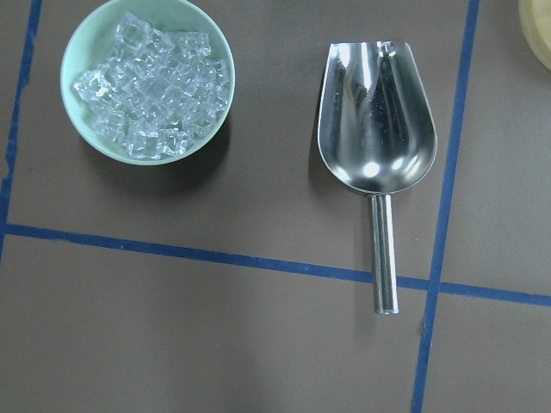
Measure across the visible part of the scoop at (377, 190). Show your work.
Actual span: about 23.9 cm
Endpoints: (377, 41), (377, 312)
Span in the image = 312 - 41 = 271 px
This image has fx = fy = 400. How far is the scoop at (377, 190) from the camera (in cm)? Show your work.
Distance = focal length * actual span / span in the image = 400 * 23.9 / 271 = 35.3 cm
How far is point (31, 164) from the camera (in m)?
0.364
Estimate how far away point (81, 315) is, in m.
0.364
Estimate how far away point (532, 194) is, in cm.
37.2
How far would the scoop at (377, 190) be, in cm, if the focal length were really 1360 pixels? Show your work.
Distance = focal length * actual span / span in the image = 1360 * 23.9 / 271 = 119.9 cm
